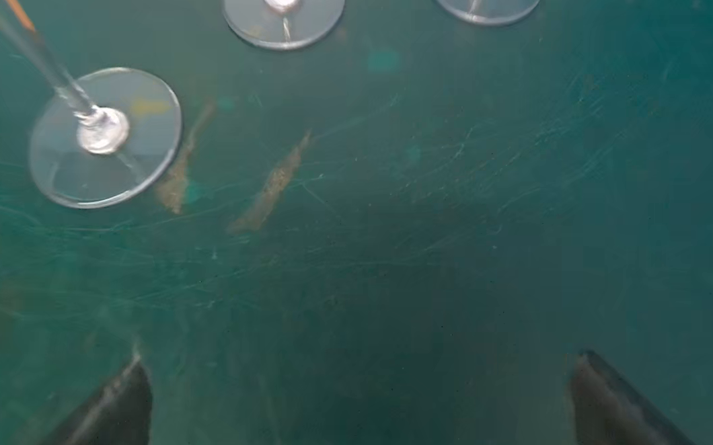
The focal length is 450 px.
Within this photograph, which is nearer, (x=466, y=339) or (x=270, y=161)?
(x=466, y=339)

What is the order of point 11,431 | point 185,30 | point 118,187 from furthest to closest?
point 185,30 > point 118,187 > point 11,431

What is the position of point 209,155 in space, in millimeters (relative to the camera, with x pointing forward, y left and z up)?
(215, 71, 31)

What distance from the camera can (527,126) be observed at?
8.96 inches

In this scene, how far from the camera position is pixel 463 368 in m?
0.191

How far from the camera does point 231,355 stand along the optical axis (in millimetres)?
189

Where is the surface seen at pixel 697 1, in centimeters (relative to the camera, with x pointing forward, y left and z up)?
(26.2, -21.0, 12.6)

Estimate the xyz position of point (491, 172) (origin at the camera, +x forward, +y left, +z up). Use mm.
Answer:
(218, -65, 24)

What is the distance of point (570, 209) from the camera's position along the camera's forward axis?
0.214 m

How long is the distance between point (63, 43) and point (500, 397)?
0.877 feet

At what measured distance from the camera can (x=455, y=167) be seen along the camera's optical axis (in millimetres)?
219

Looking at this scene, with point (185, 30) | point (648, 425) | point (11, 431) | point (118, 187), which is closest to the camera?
point (648, 425)

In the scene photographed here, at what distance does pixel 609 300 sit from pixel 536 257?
3.2 centimetres

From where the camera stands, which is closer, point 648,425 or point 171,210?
point 648,425

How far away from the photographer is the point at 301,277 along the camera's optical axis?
200 millimetres

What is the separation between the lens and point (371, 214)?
0.688 ft

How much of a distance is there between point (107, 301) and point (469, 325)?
14.8 centimetres

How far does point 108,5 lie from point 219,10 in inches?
2.53

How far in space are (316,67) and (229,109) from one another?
1.99 inches

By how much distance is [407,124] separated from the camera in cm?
22.6

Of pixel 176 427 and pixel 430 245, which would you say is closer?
pixel 176 427

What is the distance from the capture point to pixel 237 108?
8.81 inches

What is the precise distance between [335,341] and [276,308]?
27 millimetres
